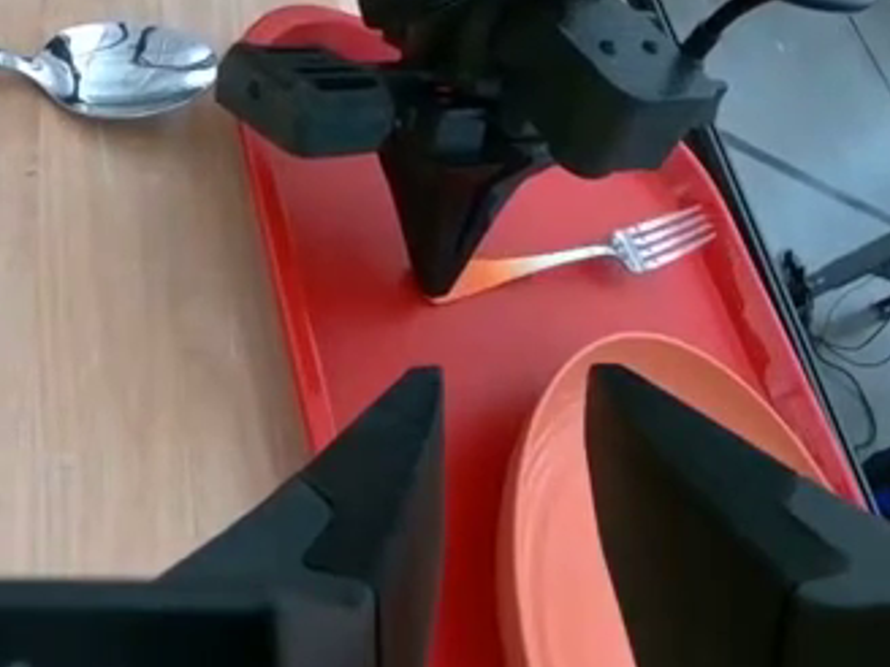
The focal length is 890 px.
If a push sent the spoon located at (118, 69) sliding away from the fork located at (644, 245), which direction would it head from the camera's viewpoint, right or left?
left
If I rotate the picture 270 degrees clockwise, is the gripper below or above the spoon located at (118, 69)?
above
If pixel size alone were used to judge real size, would that method underestimate or overestimate the fork located at (644, 245) relative to the spoon located at (118, 69)?
underestimate
Does the right side of the frame lie nearer to the fork located at (644, 245) than the left side does?
yes
